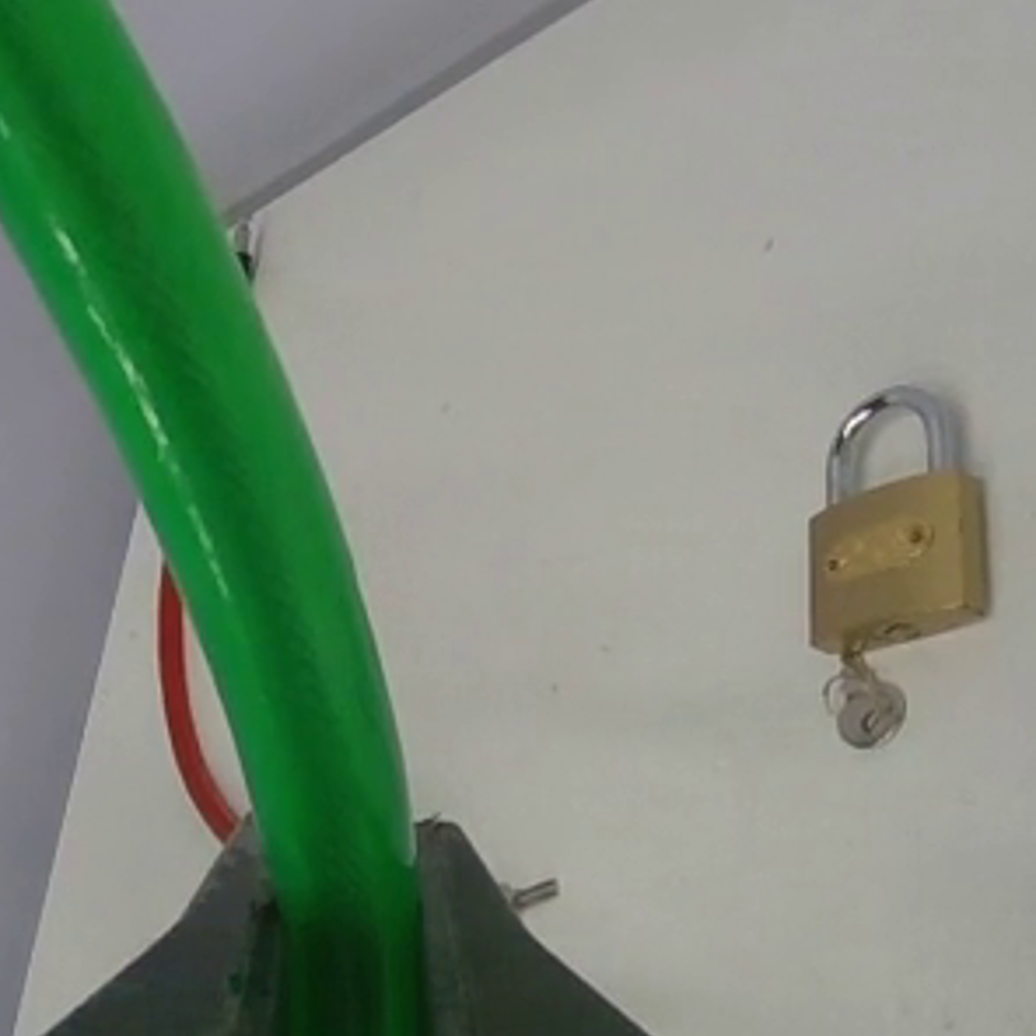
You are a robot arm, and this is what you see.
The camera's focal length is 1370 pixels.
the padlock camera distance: 35.6 cm
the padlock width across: 4.6 cm
